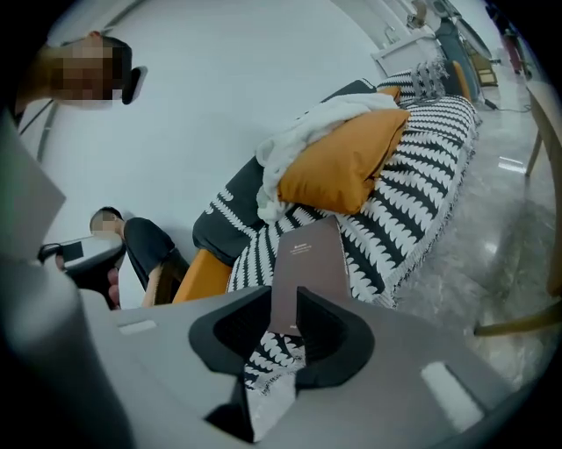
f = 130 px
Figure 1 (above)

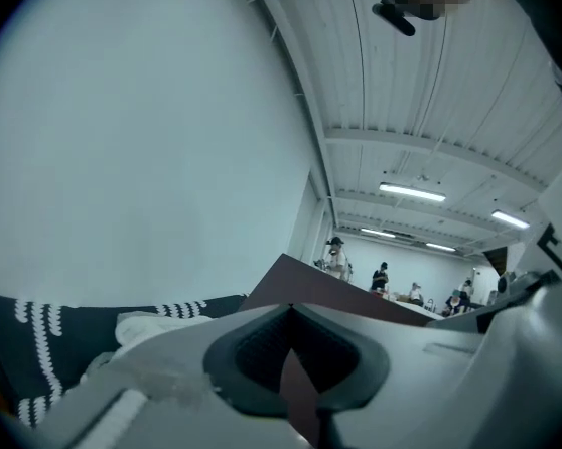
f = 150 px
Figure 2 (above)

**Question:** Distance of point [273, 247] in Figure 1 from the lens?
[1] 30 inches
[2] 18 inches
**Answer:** [2] 18 inches

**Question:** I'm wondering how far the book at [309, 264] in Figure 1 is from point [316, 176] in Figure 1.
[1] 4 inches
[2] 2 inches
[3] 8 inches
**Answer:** [3] 8 inches

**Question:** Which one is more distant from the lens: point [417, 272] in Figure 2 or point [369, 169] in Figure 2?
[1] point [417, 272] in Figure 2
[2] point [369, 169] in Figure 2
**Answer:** [1] point [417, 272] in Figure 2

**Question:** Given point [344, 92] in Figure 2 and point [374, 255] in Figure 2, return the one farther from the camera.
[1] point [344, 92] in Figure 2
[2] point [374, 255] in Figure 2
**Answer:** [2] point [374, 255] in Figure 2

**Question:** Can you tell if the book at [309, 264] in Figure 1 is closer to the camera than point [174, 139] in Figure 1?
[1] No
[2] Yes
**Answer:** [2] Yes

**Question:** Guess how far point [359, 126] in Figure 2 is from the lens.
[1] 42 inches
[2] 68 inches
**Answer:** [2] 68 inches

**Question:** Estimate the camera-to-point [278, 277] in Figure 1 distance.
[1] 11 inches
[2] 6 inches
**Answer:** [1] 11 inches

